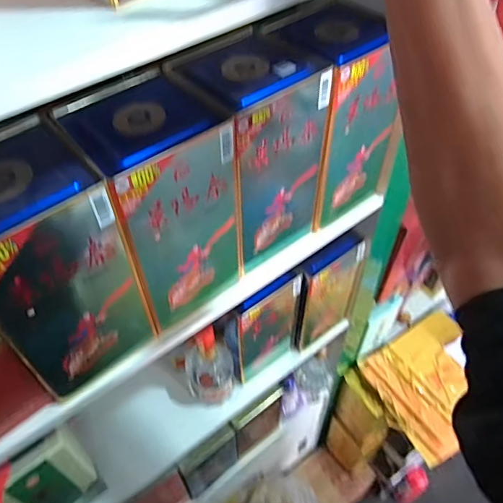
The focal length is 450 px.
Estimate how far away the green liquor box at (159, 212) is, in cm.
55.2
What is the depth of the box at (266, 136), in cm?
60.3
